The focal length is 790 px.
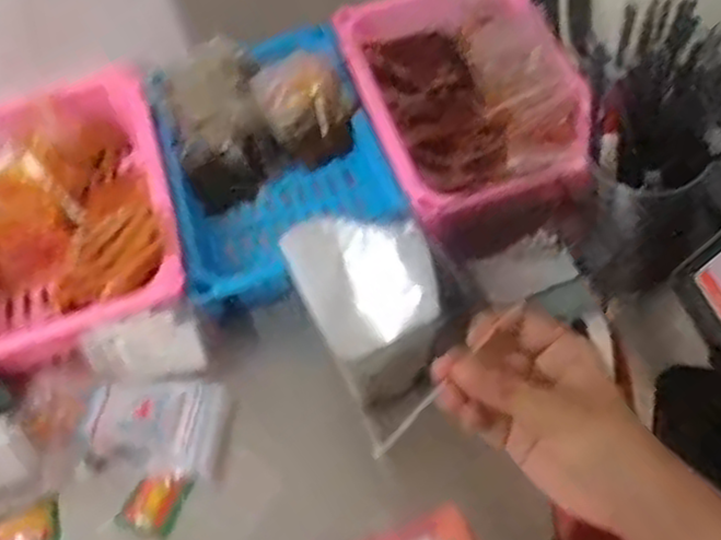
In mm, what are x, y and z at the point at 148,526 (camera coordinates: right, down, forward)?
(-158, 193, 615)

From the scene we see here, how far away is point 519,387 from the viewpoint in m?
0.34

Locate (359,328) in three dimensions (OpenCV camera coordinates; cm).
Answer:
(0.0, 4.5, 61.4)

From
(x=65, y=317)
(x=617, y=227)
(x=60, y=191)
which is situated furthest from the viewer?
(x=60, y=191)

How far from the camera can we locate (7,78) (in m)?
0.81

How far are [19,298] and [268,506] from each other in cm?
30.4

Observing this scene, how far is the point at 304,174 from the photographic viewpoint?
800mm

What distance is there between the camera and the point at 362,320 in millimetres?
617

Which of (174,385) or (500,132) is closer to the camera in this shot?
(174,385)

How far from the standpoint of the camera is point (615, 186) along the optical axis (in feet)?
1.93

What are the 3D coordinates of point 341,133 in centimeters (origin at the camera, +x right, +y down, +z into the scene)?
(-1.6, -13.4, 79.4)

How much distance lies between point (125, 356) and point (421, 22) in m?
0.46

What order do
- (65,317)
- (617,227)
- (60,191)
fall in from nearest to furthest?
(617,227) → (65,317) → (60,191)

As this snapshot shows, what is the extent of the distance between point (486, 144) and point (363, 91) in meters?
0.14

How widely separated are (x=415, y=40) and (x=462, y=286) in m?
0.35

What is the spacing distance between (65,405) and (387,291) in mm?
271

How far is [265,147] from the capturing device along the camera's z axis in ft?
2.60

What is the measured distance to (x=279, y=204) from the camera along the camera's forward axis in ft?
2.58

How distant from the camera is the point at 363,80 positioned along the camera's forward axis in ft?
2.61

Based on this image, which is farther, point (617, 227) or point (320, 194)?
point (320, 194)

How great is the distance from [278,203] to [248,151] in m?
0.06

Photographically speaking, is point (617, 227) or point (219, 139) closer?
point (617, 227)

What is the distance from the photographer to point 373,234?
2.055 feet
